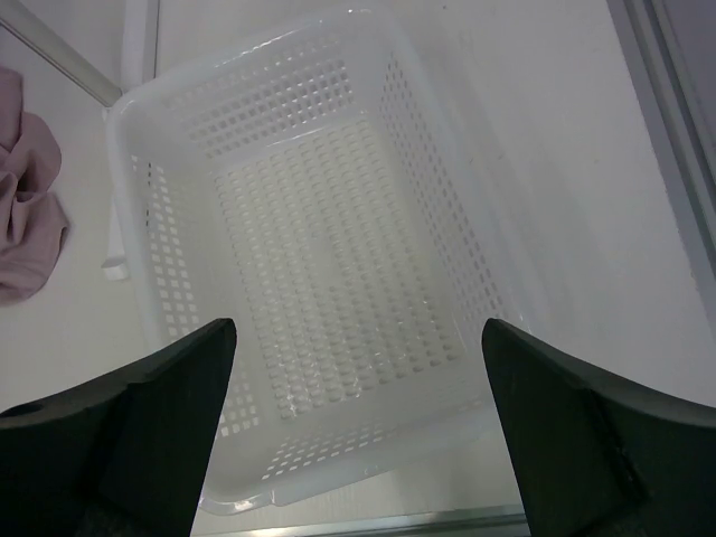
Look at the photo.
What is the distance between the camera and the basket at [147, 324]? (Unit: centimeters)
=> Looks like 32.4 centimeters.
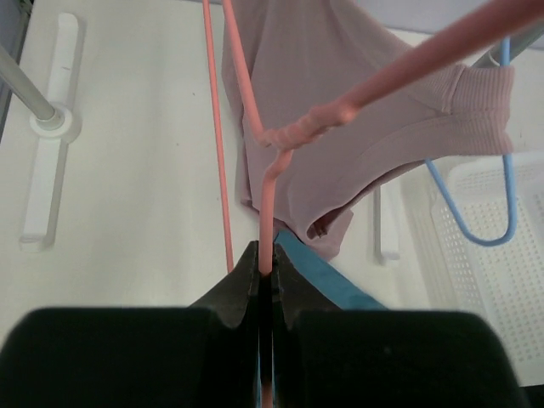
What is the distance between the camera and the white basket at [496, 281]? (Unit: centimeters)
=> Looks like 53.4 centimeters.
